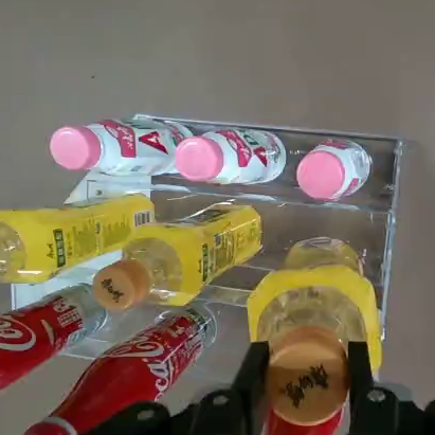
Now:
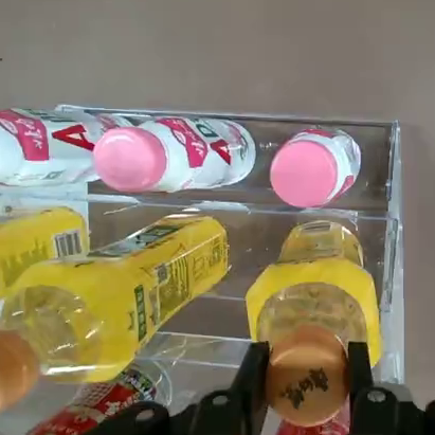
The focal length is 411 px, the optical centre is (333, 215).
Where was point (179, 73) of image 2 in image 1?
[229, 92]
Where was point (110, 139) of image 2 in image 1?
[187, 144]
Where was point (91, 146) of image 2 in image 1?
[162, 148]
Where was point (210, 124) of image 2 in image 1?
[253, 134]
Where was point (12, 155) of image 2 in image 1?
[114, 152]
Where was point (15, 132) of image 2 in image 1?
[116, 136]
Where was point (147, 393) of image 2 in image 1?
[202, 326]
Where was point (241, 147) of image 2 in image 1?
[275, 153]
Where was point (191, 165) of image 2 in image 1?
[239, 165]
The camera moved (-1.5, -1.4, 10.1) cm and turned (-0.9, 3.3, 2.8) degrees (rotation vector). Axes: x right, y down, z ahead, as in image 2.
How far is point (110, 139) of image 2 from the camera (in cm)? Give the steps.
In image 1: (187, 144)
Lens distortion: small
Without the rotation = (187, 144) rotated by (0.9, -3.3, -2.8) degrees = (156, 144)
Disparity in x = 156 - 110 = 46 px
Pixels from centre = 156 - 333 = -177 px
Depth = (focal length * move right - pixels from centre * move ahead) / disparity = (411 * (-1.5) - (-177) * 10.1) / 46 = (-616.5 - (-1787.7)) / 46 = 1171.2 / 46 = 25.5 cm
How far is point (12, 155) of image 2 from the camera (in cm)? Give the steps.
In image 1: (114, 152)
Lens distortion: too large to triangulate
Depth by eye ~ 28.3 cm
